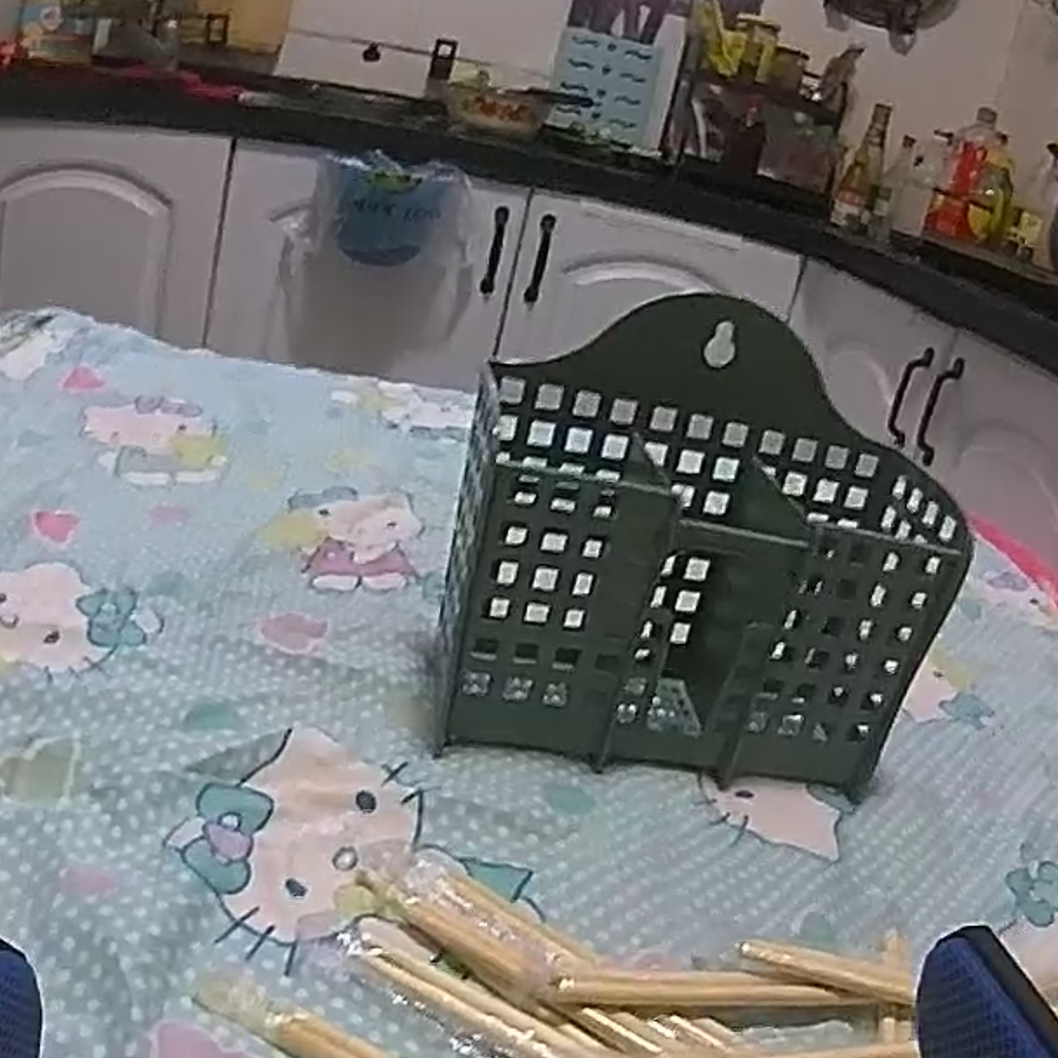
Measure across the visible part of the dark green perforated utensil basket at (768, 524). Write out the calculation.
Real size ≈ 17.6 cm
Edges: (682, 765), (742, 301)
Apparent size = √((742 - 682)² + (765 - 301)²) = 468 px
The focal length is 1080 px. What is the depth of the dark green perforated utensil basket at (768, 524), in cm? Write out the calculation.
Depth = focal length × real size / apparent size = 1080 × 17.6 / 468 = 40.6 cm
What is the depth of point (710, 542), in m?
0.34
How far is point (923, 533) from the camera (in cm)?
38.0
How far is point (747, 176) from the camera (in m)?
1.75
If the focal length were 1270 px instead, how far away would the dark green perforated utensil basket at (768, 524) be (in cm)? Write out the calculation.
Depth = focal length × real size / apparent size = 1270 × 17.6 / 468 = 47.8 cm
